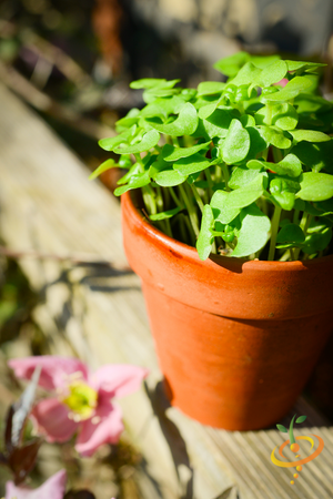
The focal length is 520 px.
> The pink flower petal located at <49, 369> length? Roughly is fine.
Approx. 3 cm
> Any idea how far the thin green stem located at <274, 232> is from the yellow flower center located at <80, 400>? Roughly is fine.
Approx. 12 cm
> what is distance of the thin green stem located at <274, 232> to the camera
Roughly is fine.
Approx. 16 cm
